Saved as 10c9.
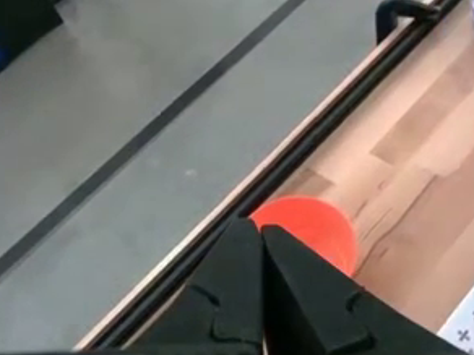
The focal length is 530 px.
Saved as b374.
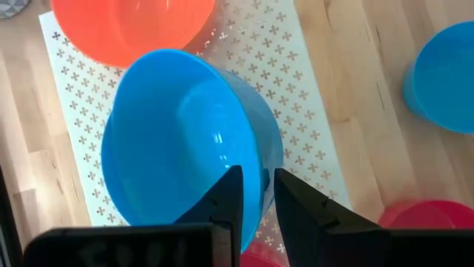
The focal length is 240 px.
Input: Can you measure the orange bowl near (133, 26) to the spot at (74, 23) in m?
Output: about 0.04m
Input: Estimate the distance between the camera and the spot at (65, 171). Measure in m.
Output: about 0.36m
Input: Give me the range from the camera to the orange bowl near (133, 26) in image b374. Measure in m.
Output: about 0.20m
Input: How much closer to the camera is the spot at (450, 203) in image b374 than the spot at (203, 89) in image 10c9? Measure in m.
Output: 1.79m
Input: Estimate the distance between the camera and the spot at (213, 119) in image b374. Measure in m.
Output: about 0.18m
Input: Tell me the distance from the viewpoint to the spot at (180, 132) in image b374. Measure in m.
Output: about 0.18m
